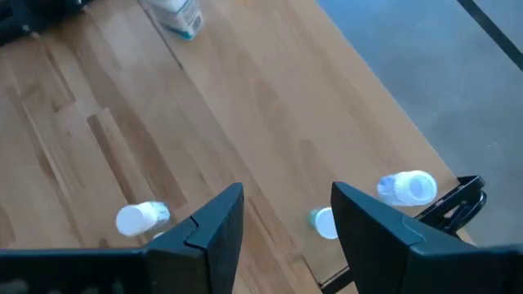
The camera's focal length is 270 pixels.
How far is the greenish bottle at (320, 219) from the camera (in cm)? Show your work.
Physical span ≈ 2.5 cm
Edge pixels: (318, 209), (324, 237)
Span in the image = √((324 - 318)² + (237 - 209)²) = 29 px
Depth = focal length × physical span / span in the image = 270 × 2.5 / 29 = 23.3 cm
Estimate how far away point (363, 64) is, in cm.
33.2
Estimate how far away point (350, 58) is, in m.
0.334
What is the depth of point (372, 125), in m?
0.316
